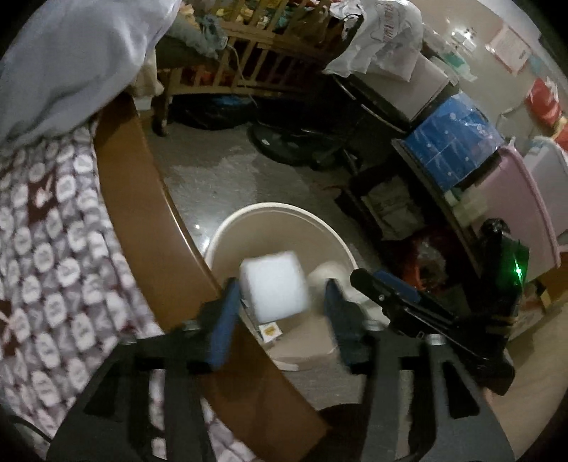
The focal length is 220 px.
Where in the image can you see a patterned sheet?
(43, 227)

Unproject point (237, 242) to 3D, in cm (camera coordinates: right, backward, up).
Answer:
(-7.5, -37.6, -1.7)

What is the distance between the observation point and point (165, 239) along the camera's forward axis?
0.176 metres

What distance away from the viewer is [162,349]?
6.3 cm

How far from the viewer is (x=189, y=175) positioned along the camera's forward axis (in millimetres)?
775

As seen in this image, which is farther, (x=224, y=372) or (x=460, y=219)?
(x=460, y=219)

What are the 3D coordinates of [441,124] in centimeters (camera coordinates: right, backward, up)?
(61.8, -59.7, 41.2)

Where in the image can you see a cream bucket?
(227, 227)

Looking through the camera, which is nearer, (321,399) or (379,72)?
(321,399)

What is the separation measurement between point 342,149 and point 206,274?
3.921 ft

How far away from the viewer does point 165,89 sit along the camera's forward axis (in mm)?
647

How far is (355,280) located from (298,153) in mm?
1004

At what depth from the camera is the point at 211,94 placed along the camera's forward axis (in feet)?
2.642

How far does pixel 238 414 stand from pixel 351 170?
4.144 ft

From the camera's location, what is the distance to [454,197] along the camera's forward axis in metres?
0.645

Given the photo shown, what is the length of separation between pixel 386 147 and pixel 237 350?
108.0cm

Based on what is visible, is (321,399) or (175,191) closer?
(321,399)

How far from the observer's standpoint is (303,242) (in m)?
0.432

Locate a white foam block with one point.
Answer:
[273, 286]

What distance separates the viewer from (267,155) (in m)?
1.022
